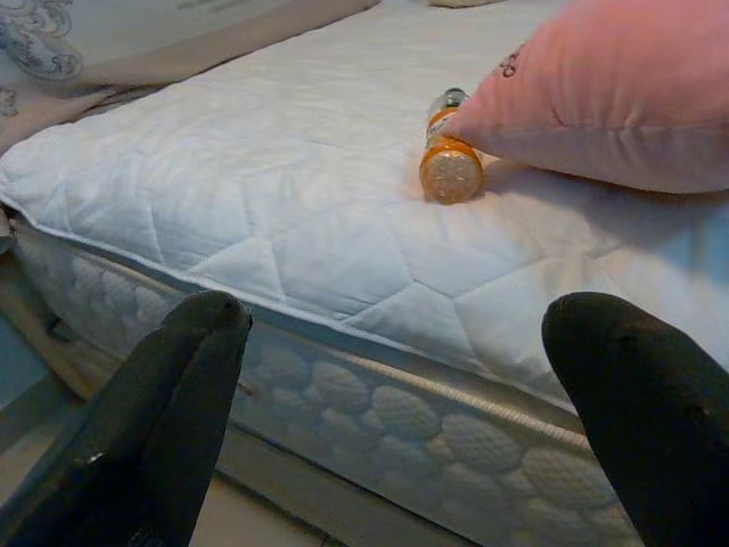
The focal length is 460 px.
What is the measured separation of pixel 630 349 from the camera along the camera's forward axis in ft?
0.244

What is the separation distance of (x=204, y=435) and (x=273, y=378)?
0.423 metres

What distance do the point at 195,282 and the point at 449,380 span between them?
0.272m

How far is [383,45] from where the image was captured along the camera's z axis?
92.7 centimetres

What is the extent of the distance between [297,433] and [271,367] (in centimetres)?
10.7

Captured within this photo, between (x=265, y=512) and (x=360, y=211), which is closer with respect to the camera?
(x=360, y=211)

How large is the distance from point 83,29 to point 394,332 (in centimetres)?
80.9

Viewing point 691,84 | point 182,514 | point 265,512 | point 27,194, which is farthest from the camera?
point 265,512

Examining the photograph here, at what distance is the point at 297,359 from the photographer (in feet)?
1.441

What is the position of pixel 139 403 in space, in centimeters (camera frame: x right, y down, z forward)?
(-3.0, 1.8, 6.2)

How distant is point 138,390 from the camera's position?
0.064 m

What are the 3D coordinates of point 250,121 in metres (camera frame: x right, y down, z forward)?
(-0.162, -0.206, 0.657)

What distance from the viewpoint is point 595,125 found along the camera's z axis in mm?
304

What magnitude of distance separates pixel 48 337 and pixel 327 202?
2.337 ft

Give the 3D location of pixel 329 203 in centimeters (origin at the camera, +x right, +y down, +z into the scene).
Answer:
(-3.4, -6.1, 45.1)

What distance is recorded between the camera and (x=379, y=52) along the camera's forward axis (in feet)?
2.889

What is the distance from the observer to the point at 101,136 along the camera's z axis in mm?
688

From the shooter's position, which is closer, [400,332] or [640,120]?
[640,120]

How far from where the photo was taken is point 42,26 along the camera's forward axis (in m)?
0.754

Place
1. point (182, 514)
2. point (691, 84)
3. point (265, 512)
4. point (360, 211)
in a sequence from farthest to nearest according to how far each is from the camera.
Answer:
point (265, 512) → point (360, 211) → point (691, 84) → point (182, 514)

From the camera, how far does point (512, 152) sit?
1.219 feet

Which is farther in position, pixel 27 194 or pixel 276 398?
pixel 27 194

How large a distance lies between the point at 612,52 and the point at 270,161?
365 millimetres
